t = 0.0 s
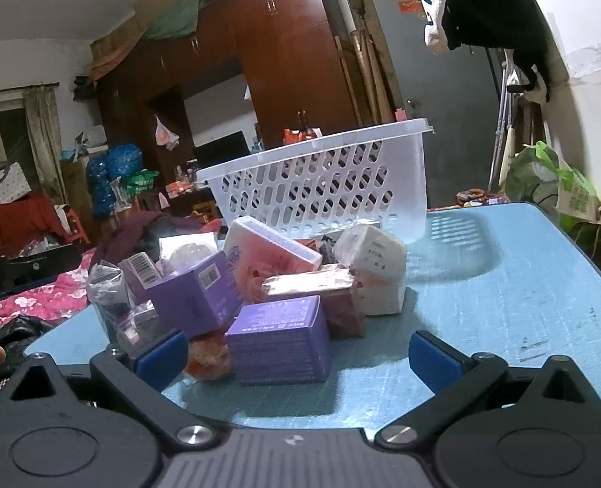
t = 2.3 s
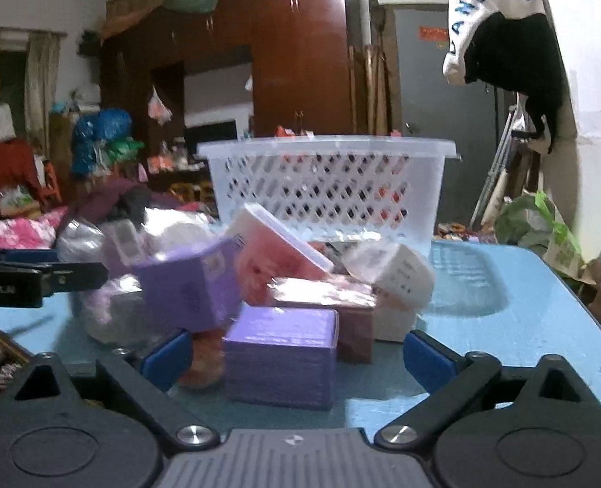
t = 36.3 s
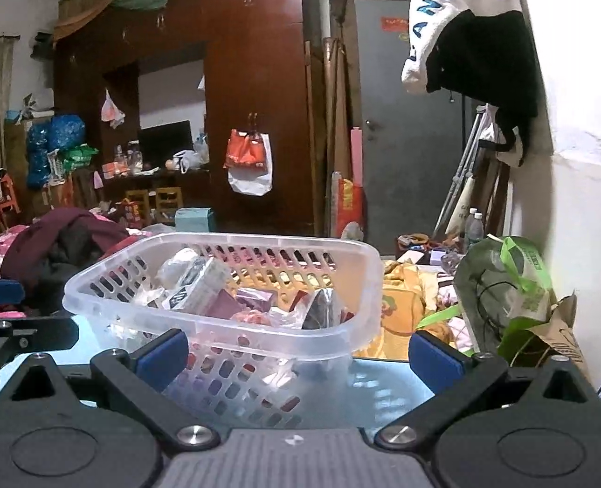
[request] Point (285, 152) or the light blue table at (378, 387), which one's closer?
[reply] light blue table at (378, 387)
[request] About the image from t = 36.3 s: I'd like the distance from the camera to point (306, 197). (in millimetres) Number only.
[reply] 2425
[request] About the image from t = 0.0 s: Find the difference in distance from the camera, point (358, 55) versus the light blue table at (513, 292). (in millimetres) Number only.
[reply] 2314
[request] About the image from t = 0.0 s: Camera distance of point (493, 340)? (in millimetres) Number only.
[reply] 181
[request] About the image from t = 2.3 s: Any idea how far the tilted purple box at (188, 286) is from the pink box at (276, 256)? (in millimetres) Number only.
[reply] 79
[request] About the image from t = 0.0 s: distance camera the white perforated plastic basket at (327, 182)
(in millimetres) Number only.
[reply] 363
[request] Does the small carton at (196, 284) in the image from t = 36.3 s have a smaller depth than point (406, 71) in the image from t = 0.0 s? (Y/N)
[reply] Y
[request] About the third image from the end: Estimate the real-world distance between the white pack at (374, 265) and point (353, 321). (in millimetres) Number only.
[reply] 39
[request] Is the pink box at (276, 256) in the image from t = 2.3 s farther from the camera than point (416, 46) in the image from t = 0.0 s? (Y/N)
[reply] N
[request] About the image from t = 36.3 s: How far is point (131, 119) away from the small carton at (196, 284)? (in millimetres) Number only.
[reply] 3365
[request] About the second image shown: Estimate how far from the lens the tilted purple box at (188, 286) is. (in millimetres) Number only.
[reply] 158
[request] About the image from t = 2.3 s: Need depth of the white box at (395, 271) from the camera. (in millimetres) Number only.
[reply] 189
